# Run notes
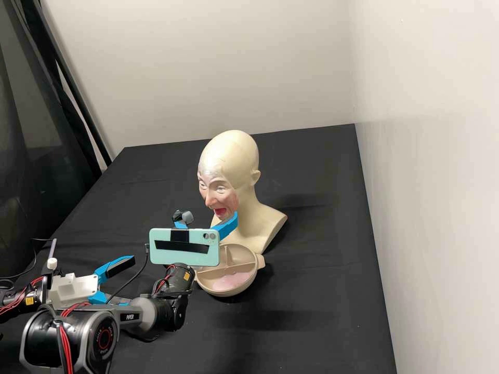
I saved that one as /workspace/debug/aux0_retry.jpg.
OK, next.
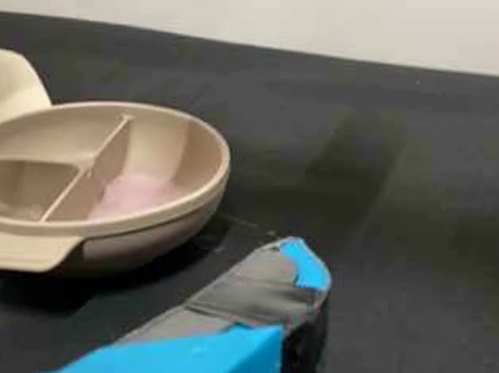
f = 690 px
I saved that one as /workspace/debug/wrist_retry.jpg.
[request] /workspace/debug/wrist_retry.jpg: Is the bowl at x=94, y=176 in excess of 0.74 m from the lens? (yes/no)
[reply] no
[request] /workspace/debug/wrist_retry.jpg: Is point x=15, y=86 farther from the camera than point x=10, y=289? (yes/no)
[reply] yes
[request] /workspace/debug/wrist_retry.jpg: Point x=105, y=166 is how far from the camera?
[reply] roughly 0.449 m
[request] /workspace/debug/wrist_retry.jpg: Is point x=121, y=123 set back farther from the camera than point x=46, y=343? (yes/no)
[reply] yes
